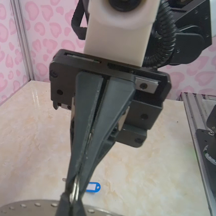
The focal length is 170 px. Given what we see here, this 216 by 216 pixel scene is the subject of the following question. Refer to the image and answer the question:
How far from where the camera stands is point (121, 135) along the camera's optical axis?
6.70 inches

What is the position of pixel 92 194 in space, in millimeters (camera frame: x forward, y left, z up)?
(391, 40, -188)

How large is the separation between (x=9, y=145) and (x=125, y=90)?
48.3 centimetres

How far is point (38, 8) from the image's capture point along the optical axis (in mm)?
683

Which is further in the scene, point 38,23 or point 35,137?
point 38,23

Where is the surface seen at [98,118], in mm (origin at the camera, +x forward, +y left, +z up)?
(114, 7, -7)

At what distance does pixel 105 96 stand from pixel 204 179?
43.8cm

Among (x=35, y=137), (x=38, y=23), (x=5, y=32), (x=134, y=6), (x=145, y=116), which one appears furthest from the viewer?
(x=38, y=23)

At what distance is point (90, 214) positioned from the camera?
0.401 ft

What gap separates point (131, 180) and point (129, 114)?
0.32 metres

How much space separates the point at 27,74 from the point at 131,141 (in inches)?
32.45

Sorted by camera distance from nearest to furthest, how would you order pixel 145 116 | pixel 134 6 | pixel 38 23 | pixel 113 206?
pixel 134 6
pixel 145 116
pixel 113 206
pixel 38 23

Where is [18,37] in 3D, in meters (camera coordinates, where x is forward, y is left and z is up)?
(0.728, 0.431, 0.322)

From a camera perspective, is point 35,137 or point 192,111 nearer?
point 35,137

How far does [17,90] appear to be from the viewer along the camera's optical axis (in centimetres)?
75.3

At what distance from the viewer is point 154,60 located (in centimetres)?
16.1

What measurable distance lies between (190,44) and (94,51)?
0.12 m

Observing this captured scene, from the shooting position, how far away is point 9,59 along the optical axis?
27.11 inches

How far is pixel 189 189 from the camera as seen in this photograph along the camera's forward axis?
435 mm

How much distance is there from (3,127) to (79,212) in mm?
577

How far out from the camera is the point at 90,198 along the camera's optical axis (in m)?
0.38

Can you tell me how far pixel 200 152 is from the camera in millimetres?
525

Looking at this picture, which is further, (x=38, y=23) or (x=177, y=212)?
(x=38, y=23)
